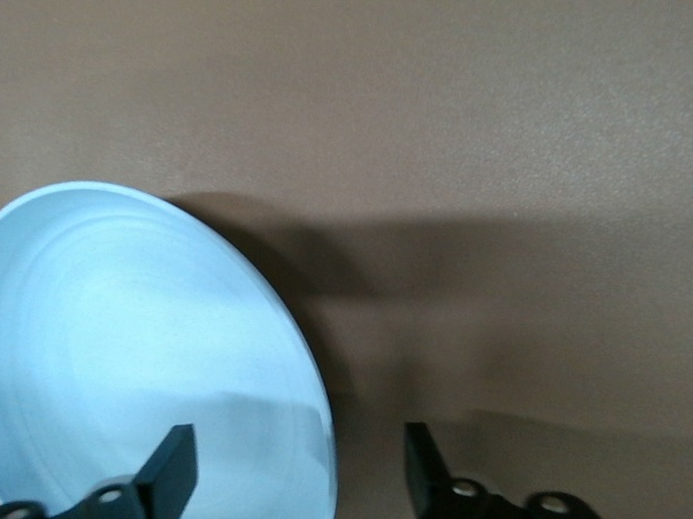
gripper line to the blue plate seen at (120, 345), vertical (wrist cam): up: 2.1 centimetres
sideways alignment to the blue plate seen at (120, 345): left: 9.0 centimetres
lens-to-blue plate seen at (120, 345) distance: 21.5 centimetres
